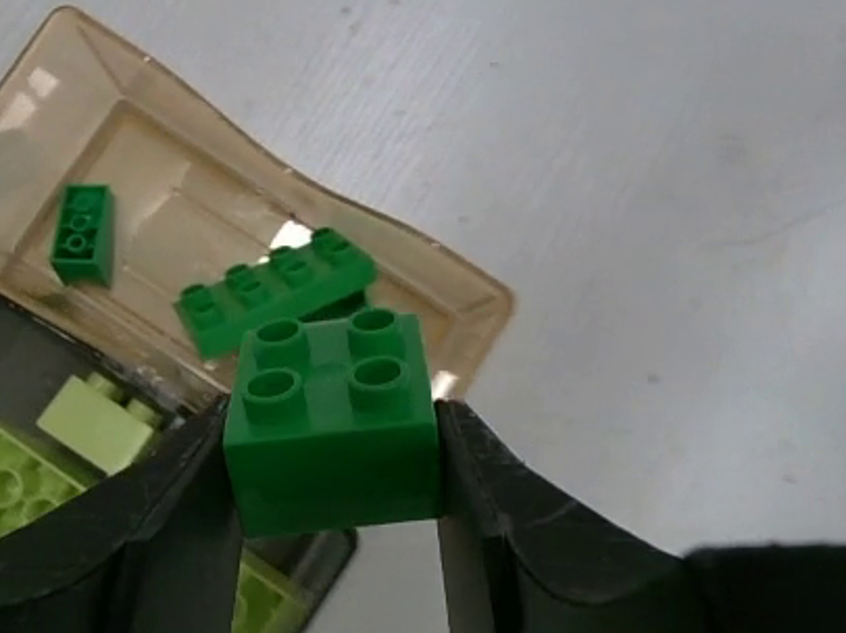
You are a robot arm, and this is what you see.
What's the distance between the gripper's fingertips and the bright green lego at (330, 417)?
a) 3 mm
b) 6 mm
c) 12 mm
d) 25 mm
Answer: d
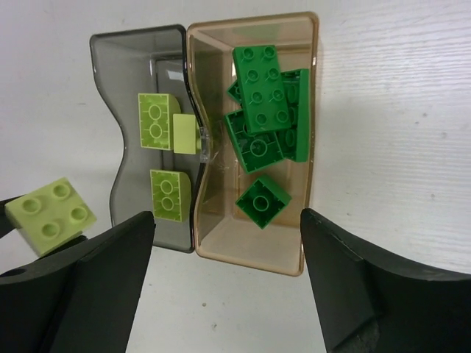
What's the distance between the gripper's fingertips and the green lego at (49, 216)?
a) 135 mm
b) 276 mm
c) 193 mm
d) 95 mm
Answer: d
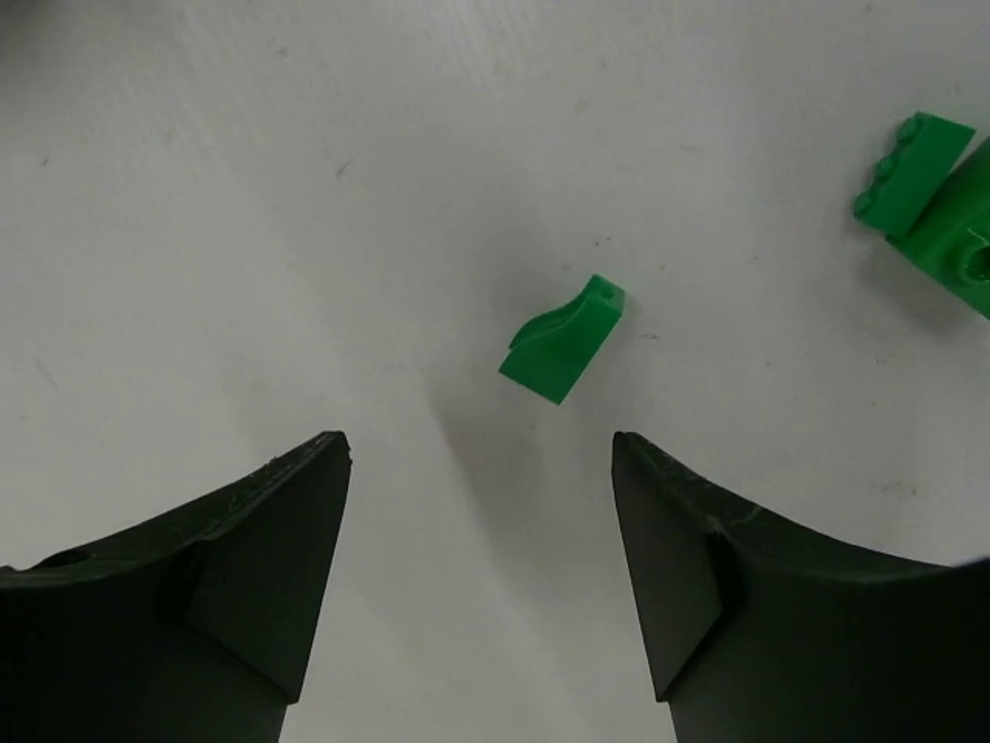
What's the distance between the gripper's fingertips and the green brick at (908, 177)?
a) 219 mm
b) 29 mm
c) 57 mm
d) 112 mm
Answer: d
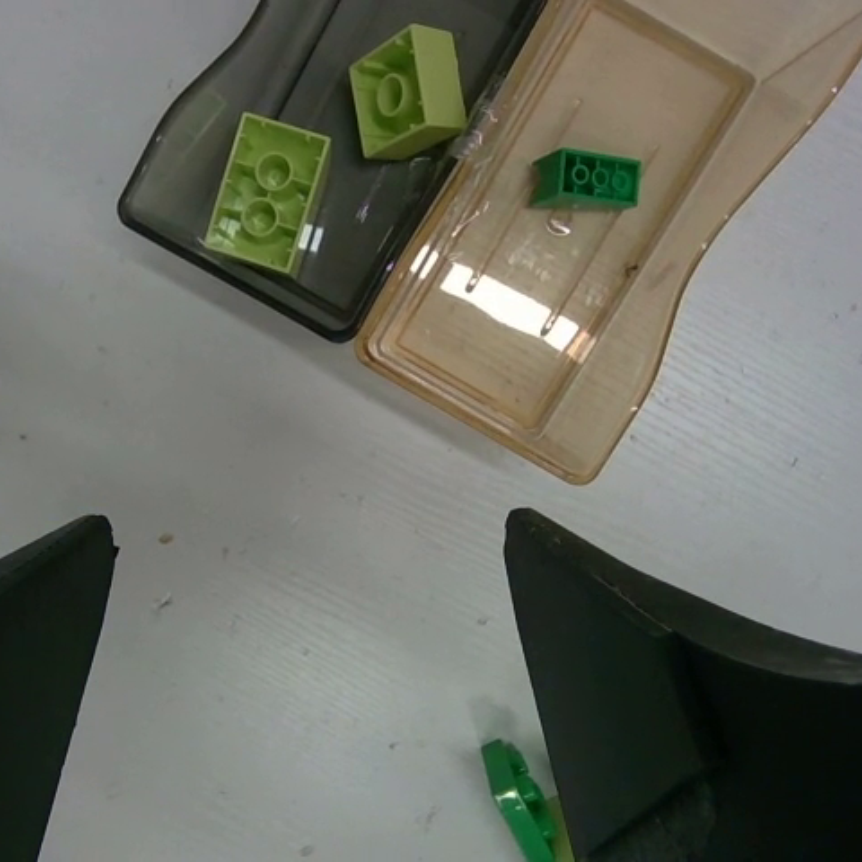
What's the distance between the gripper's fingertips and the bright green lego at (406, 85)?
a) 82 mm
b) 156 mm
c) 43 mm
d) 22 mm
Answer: b
